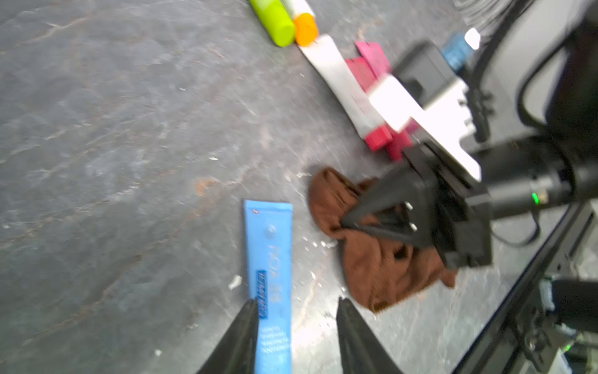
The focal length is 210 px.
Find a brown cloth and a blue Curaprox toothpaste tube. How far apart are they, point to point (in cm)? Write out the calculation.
Brown cloth: at (389, 269), depth: about 20.1 cm
Blue Curaprox toothpaste tube: at (268, 217), depth: about 19.0 cm
Difference across the image: about 12.4 cm
Depth difference = 20.1 - 19.0 = 1.1 cm
Straight-line distance = sqrt(difference across the image^2 + depth difference^2) = sqrt(12.4^2 + 1.1^2) = 12.4 cm
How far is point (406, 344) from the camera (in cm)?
21.7
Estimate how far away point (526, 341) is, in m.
0.265
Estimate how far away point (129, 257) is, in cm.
15.6
